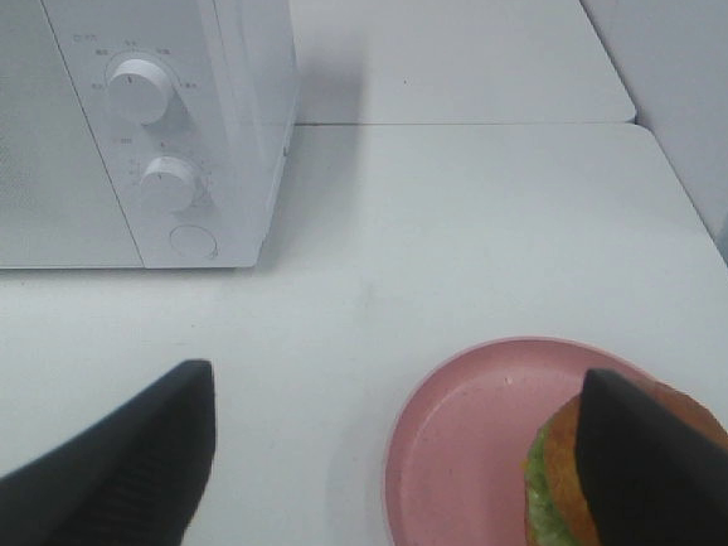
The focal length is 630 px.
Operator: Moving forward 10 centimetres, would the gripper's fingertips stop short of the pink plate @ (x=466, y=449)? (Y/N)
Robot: Y
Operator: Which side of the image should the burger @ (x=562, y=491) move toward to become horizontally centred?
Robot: Left
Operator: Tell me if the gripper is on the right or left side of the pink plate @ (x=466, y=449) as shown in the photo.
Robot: Left
